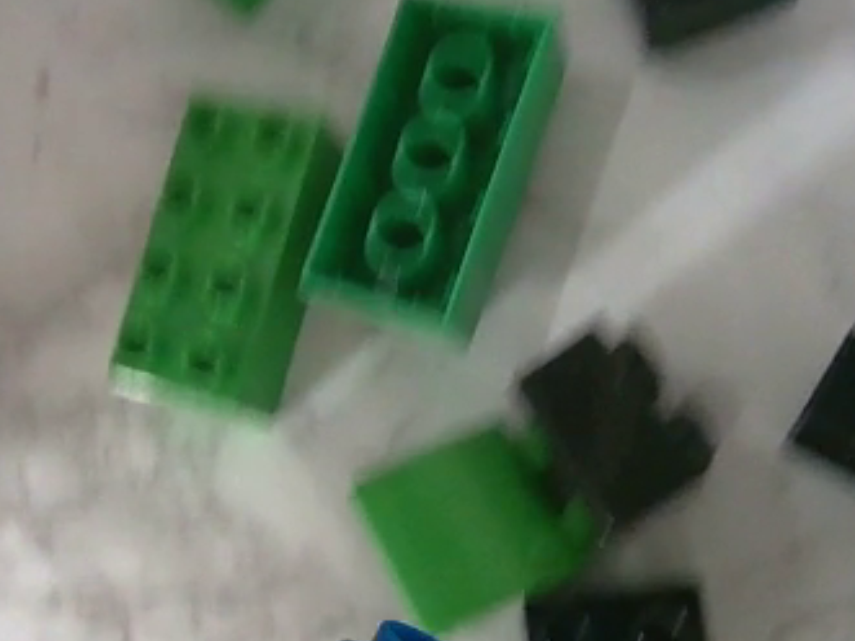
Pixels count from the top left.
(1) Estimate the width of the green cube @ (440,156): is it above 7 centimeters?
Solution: no
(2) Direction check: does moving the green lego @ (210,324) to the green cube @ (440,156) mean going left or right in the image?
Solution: right
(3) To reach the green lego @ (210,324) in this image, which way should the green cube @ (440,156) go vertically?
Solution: down
